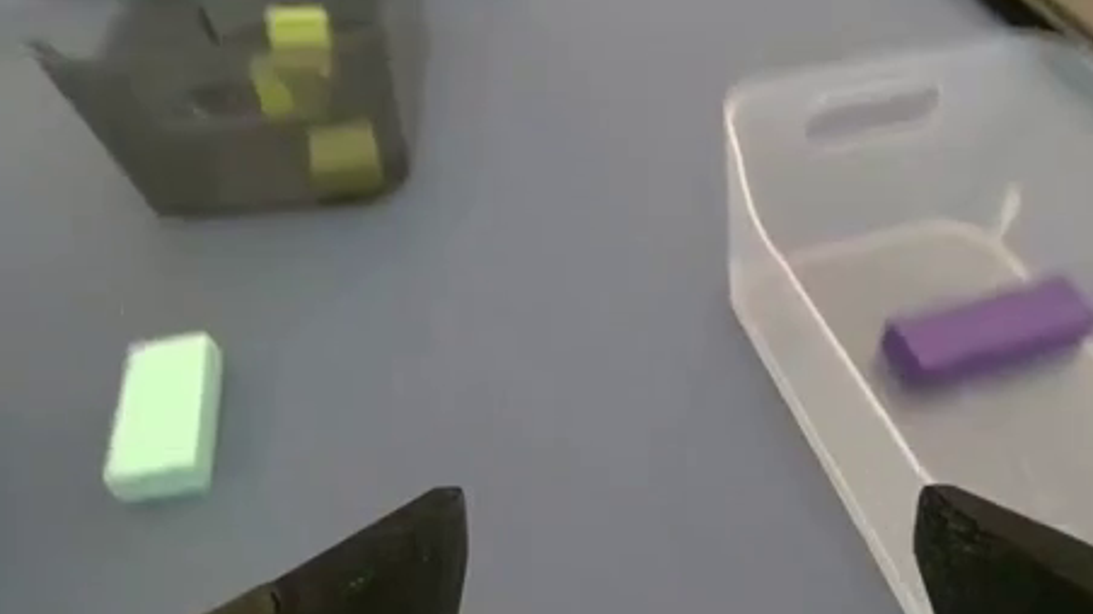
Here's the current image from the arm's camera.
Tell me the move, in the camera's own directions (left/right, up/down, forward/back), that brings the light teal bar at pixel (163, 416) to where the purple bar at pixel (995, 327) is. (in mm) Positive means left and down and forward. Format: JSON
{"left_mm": -288, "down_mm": -31, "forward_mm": 15}
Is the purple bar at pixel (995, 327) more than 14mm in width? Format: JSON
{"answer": true}
